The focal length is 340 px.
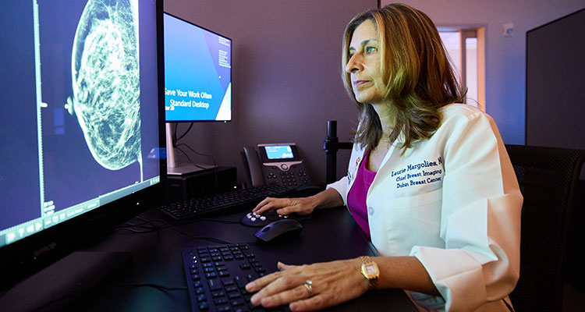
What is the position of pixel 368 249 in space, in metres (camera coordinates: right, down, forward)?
(0.17, 0.20, 0.75)

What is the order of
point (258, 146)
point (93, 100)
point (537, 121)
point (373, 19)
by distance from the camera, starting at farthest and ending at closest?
1. point (537, 121)
2. point (258, 146)
3. point (373, 19)
4. point (93, 100)

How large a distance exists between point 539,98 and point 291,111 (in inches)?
110

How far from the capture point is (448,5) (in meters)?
3.60

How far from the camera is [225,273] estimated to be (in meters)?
0.55

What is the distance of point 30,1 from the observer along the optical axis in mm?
448

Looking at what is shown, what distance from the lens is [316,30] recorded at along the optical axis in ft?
5.63

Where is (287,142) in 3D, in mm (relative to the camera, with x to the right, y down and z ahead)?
(-26, -70, 1762)

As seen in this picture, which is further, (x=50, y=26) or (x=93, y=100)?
(x=93, y=100)

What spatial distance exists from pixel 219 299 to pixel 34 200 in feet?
0.92

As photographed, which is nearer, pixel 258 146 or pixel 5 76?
pixel 5 76

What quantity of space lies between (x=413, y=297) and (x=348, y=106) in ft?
3.82

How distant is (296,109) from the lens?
1742 millimetres

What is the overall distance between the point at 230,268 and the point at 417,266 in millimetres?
341

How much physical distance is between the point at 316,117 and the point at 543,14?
3.39 metres

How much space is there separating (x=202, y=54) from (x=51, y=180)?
1022mm

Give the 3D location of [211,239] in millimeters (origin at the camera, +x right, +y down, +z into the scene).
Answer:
(-187, 192, 798)

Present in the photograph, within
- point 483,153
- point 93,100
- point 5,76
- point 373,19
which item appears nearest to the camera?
point 5,76

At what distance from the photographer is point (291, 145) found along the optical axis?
1.68 m

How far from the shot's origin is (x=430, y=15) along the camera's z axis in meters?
3.60

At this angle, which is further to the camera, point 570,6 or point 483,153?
point 570,6

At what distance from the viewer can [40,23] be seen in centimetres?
47

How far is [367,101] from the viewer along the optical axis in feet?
3.58
